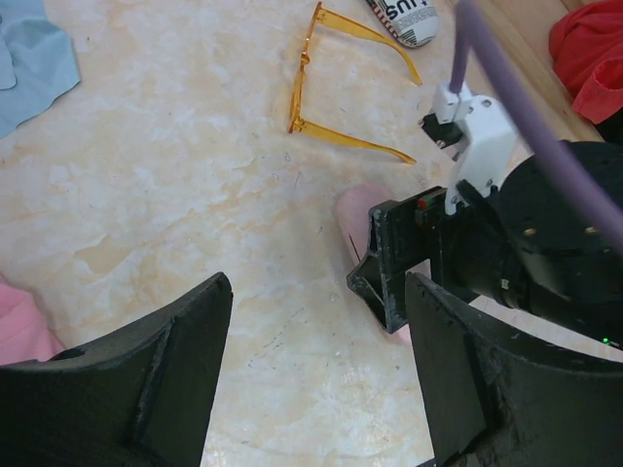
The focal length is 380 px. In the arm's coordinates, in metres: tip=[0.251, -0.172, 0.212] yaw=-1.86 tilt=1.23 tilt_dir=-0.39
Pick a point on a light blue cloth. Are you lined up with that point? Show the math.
Light blue cloth: at (40, 72)
Going straight down, the gripper lands at: (254, 330)
Error right in the picture ≈ -0.203 m
Error up in the picture ≈ 0.210 m
Picture right, in the arm's axes = (cos(yaw), sin(yaw)) = (cos(-1.86), sin(-1.86)) = (-0.285, -0.958)
Picture up, in the arm's axes = (-sin(yaw), cos(yaw)) = (0.958, -0.285)
Move = error right × picture right + error up × picture up = -0.203 × (-0.285, -0.958) + 0.210 × (0.958, -0.285) = (0.259, 0.135) m
Target = tip + move = (0.251, -0.172) + (0.259, 0.135) = (0.510, -0.037) m
Length of the move = √(0.259² + 0.135²) = 0.292 m
Lined up (within 0.02 m)? 0.292 ≥ 0.02, so no
